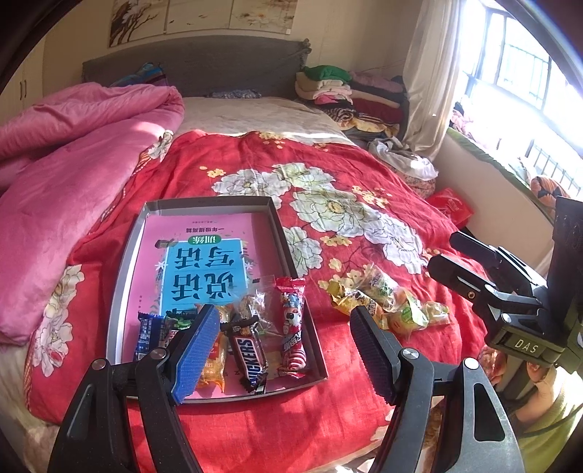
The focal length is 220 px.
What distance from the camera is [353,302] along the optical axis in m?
0.260

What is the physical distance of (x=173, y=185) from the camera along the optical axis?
410 millimetres

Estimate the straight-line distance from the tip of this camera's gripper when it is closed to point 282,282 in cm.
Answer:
11.9

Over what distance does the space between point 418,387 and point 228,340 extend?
0.193 meters

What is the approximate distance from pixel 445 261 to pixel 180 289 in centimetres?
28.1

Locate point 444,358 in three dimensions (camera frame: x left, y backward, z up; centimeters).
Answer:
(-22.5, -23.6, -15.6)

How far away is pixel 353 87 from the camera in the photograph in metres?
1.416

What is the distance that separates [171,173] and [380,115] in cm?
175.7

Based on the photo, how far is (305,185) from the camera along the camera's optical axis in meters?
0.489

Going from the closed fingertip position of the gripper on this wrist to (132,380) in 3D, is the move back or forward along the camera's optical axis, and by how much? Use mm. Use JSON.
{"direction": "back", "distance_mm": 72}

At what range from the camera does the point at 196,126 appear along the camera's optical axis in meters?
0.780

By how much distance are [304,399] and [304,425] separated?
0.031 meters

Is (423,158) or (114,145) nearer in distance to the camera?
(114,145)

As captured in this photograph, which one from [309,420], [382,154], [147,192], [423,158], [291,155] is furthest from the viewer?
[382,154]

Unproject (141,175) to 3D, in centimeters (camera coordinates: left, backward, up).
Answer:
(32.3, -40.2, 16.4)

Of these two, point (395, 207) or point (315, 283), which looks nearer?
point (315, 283)

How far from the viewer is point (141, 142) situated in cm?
47.6

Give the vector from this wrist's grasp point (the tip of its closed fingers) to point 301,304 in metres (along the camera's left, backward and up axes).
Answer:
(-0.016, -0.107, -0.025)

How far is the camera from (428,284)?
329 mm

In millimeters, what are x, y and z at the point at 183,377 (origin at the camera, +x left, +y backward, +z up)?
(39, -67, -47)

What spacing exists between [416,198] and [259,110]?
3.275 ft

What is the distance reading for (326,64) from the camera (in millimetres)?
1702

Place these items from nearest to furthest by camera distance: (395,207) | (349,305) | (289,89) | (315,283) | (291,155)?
(349,305), (315,283), (395,207), (291,155), (289,89)

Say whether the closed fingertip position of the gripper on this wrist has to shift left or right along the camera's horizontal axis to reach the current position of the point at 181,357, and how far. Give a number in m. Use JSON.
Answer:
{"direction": "left", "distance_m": 0.040}

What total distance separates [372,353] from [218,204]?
13.58 inches

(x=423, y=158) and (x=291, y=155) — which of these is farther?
(x=423, y=158)

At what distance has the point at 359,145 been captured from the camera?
1533mm
